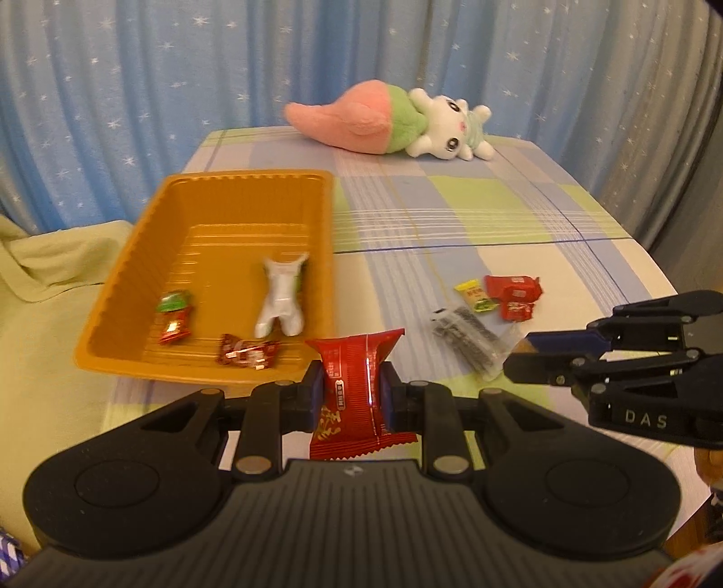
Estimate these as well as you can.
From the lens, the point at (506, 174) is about 57 centimetres away.
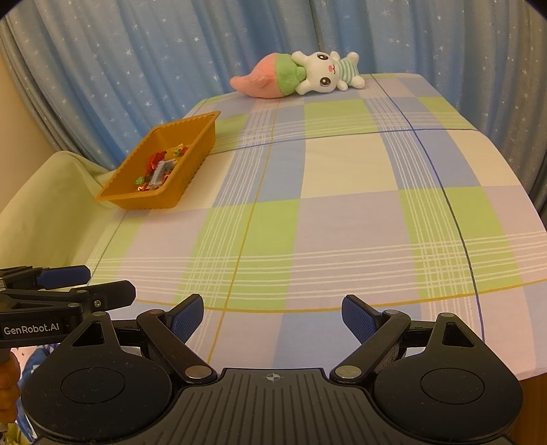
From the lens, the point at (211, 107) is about 75 centimetres away.
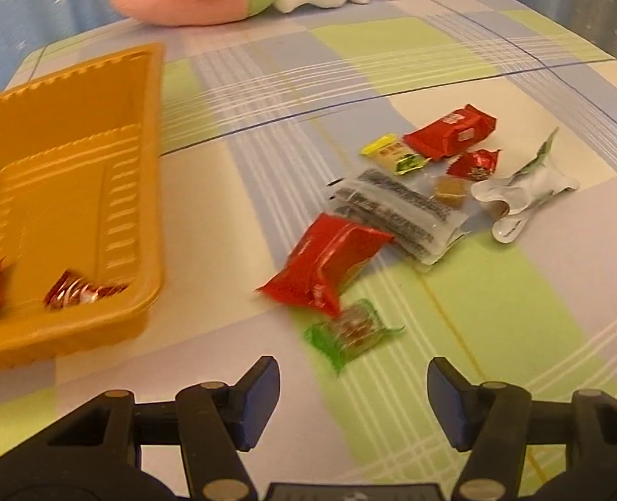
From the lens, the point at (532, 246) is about 26 centimetres away.
